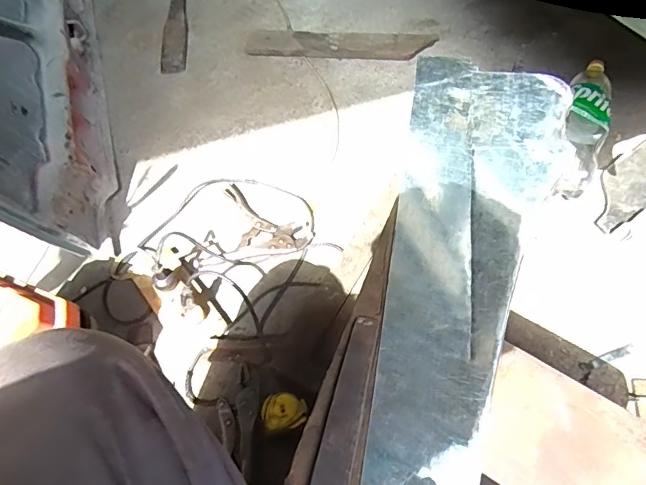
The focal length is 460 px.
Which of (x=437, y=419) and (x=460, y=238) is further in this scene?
(x=460, y=238)

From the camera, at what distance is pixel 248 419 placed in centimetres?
68.8

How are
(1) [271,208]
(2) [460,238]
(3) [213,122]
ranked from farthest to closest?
(3) [213,122], (1) [271,208], (2) [460,238]

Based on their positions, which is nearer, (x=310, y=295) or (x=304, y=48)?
(x=310, y=295)

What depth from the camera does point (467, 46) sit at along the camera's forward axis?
107.1 centimetres

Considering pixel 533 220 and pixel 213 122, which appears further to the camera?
pixel 213 122

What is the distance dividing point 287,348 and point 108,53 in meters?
0.944

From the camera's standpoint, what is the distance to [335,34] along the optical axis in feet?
3.627

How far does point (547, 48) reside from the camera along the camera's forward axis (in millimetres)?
1028

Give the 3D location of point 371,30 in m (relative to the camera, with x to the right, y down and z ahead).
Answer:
(0.124, -0.530, 1.134)

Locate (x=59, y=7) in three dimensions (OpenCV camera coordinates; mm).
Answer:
(-620, -557, 1135)

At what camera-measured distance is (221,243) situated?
0.870 m

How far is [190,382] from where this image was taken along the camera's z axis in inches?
29.40

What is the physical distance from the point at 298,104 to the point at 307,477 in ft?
2.677

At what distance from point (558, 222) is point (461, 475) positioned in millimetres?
555

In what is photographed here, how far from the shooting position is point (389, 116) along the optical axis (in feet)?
3.157

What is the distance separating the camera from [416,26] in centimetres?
113.2

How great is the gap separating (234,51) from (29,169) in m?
0.561

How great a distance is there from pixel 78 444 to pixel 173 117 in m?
0.909

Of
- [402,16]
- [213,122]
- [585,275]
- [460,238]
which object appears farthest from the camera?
[402,16]

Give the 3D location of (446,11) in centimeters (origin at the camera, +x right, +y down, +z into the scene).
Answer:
(31.6, -58.6, 113.7)

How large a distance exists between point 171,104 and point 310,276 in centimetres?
57.7

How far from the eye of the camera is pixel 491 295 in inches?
17.61
